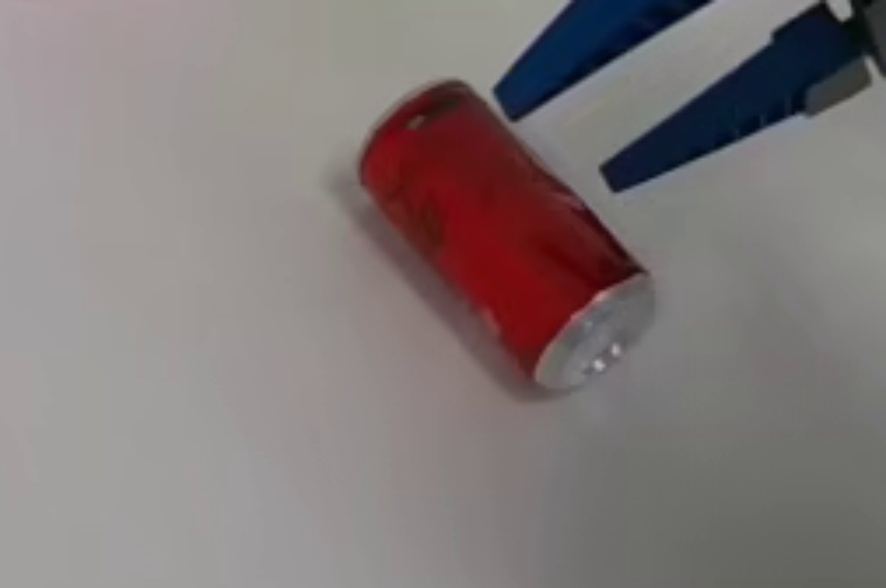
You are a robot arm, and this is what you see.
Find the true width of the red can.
about 5.0 cm
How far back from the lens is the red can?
about 43.6 cm
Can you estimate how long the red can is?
about 11.3 cm
